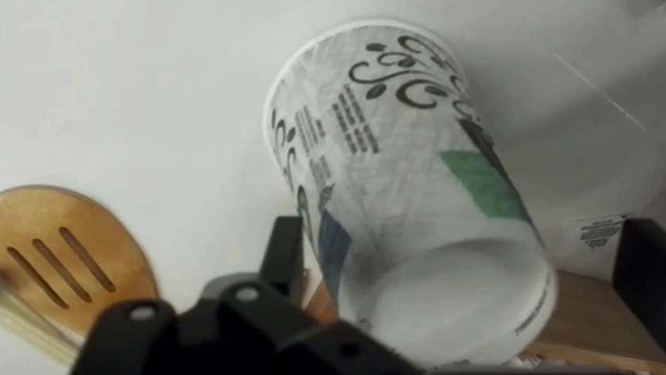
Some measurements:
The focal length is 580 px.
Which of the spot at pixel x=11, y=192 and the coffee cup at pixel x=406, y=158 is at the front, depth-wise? the coffee cup at pixel x=406, y=158
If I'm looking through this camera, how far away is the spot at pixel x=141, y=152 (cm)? roughly 24.0 cm
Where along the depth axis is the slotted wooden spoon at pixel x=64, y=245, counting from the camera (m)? roughly 0.256 m
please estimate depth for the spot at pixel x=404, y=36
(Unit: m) roughly 0.222 m
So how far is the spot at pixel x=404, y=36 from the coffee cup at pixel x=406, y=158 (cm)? roughly 7.2 cm
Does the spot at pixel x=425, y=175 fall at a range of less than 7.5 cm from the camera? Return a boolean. false
